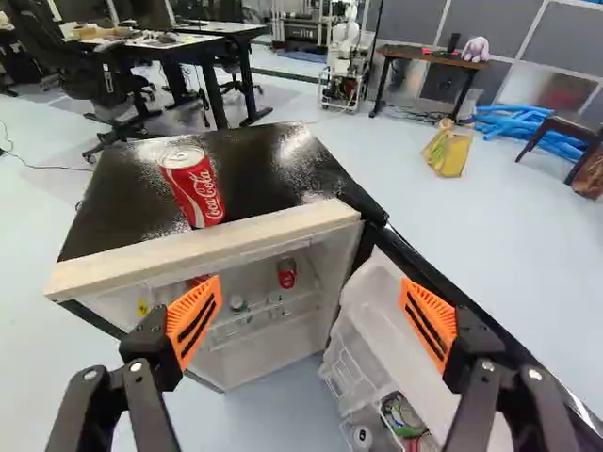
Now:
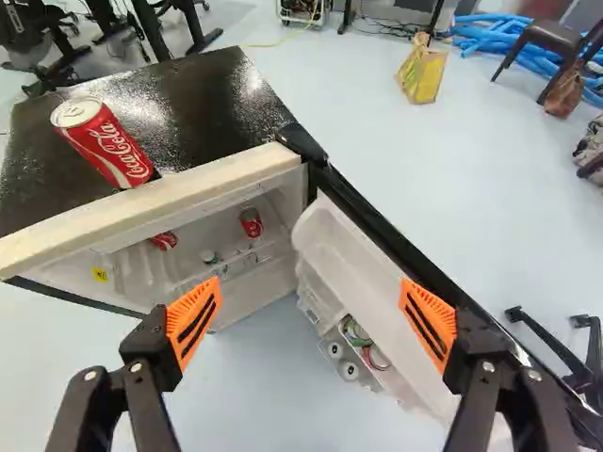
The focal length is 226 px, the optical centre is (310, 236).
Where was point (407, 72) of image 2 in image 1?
[433, 151]
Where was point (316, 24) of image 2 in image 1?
[350, 109]
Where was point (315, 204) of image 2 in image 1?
[370, 261]
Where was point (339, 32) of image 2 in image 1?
[371, 116]
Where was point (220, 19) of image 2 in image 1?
[270, 101]
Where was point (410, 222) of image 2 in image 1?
hidden
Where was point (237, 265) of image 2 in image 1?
[262, 316]
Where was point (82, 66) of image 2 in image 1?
[152, 124]
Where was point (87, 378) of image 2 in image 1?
on the gripper
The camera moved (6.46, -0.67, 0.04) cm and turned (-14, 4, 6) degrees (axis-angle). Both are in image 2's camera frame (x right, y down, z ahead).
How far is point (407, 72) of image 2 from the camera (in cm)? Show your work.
In image 1: (433, 151)
Lens distortion: small
Corrected for the turn = (433, 151) rotated by (14, -4, -6) degrees = (415, 71)
Shift in x = 415 - 407 = 8 px, too small to triangulate
Depth ≈ 184.7 cm
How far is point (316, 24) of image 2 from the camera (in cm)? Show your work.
In image 1: (350, 109)
Lens distortion: small
Corrected for the turn = (350, 109) rotated by (14, -4, -6) degrees = (321, 21)
Shift in x = 321 - 316 = 5 px, too small to triangulate
Depth ≈ 234.9 cm
